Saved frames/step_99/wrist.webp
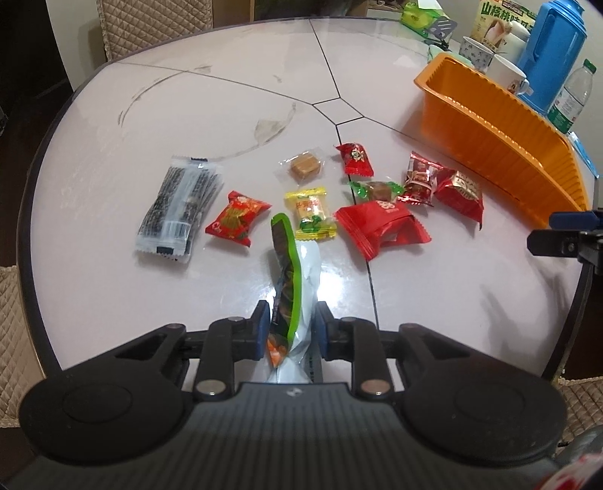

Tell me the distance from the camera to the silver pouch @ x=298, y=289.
14.4 centimetres
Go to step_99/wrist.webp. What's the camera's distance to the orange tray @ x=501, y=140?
21.4 centimetres
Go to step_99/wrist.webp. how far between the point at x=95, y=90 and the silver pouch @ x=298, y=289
44.4 centimetres
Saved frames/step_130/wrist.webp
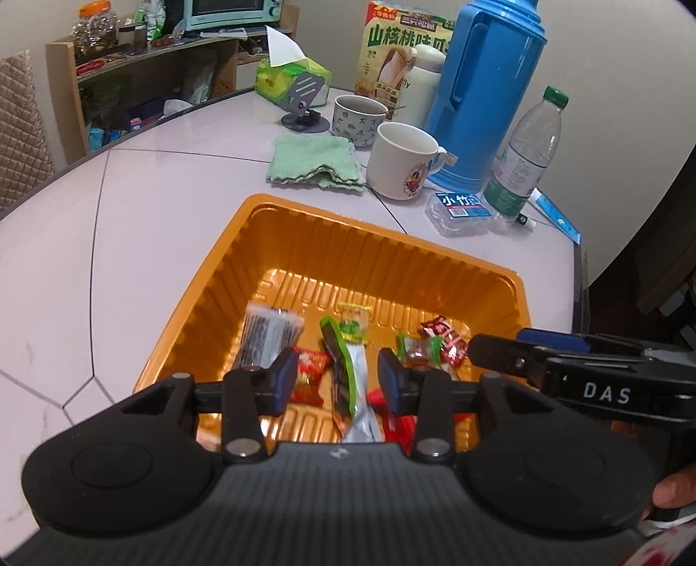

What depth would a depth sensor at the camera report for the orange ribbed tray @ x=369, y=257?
29.5 centimetres
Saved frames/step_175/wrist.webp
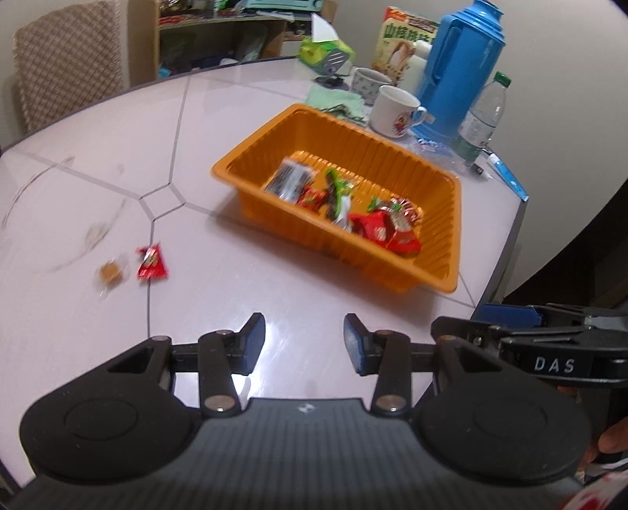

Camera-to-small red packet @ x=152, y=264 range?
26.1 centimetres
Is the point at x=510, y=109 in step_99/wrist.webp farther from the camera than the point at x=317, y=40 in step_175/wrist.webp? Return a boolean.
false
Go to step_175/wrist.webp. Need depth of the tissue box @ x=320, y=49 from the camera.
63.8 centimetres
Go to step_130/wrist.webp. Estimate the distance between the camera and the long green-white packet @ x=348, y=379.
22.6 centimetres
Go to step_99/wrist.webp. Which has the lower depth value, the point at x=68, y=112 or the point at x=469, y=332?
the point at x=469, y=332
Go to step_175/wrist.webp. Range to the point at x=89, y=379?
5.6 centimetres
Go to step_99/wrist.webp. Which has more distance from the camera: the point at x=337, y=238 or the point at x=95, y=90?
the point at x=95, y=90
